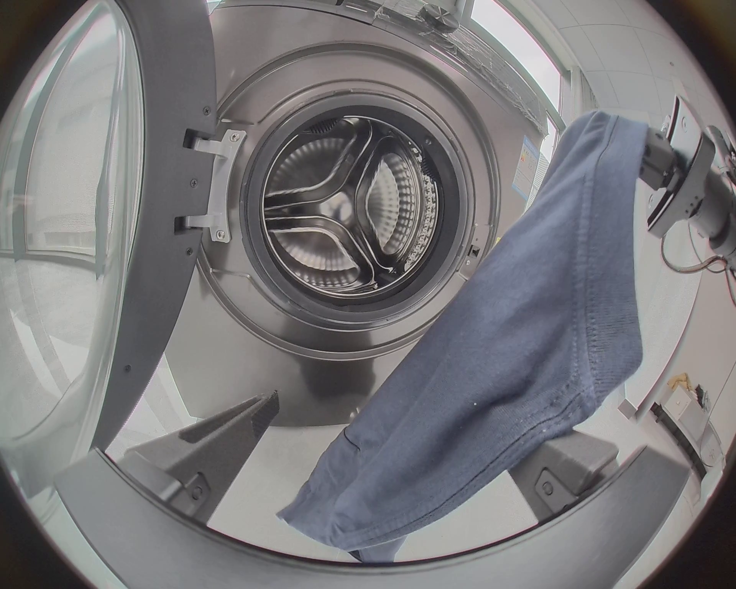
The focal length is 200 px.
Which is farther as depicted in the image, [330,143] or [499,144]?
[330,143]

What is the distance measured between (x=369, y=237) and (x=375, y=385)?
15.08 inches

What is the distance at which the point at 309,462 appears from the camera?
324 millimetres

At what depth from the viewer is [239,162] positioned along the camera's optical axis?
0.572ft

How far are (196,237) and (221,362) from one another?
8.18 inches

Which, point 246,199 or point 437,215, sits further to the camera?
point 437,215

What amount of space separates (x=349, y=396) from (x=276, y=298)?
0.249 meters

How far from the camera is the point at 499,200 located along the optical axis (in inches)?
11.35

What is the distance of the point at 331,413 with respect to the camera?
1.261 feet

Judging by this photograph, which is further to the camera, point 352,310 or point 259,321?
point 352,310

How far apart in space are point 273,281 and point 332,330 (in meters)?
0.115

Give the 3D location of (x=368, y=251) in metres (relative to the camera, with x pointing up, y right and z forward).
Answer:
(0.121, -0.001, 0.571)

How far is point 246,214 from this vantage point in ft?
0.663

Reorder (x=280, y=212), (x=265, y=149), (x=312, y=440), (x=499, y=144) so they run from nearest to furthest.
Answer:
(x=265, y=149), (x=499, y=144), (x=312, y=440), (x=280, y=212)

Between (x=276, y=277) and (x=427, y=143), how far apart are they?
0.929 ft

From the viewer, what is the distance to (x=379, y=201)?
1.718ft

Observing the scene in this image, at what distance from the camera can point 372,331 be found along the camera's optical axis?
0.323 metres

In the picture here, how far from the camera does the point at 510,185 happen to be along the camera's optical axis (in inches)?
10.98

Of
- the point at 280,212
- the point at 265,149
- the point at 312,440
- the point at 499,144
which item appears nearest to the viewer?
the point at 265,149

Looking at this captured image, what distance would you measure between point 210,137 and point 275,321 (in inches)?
9.25

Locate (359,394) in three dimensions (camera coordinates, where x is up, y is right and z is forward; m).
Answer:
(-0.207, -0.019, 0.381)

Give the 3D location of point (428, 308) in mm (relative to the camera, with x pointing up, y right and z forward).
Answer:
(-27, 105, 342)

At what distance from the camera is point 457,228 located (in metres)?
0.293
